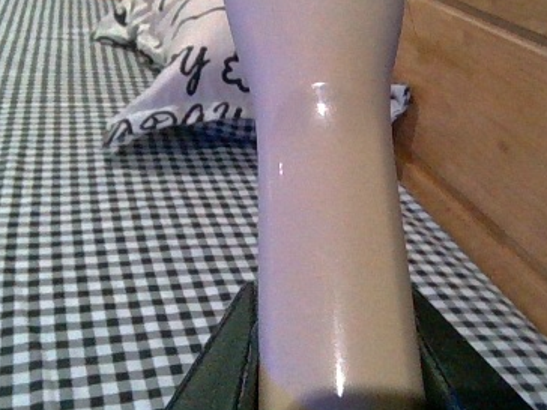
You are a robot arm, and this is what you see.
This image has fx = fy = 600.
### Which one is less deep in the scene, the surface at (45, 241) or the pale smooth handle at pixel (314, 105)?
The pale smooth handle at pixel (314, 105) is nearer the lens.

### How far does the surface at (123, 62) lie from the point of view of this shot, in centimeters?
110.1 cm.

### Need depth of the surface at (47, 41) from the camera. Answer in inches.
The camera is 45.2 in from the surface at (47, 41).

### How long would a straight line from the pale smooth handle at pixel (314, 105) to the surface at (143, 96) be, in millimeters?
Roughly 699 mm in a straight line.

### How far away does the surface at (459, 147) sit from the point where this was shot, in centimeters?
The surface at (459, 147) sits about 71.8 cm away.

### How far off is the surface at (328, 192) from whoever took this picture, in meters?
That's 0.089 m.

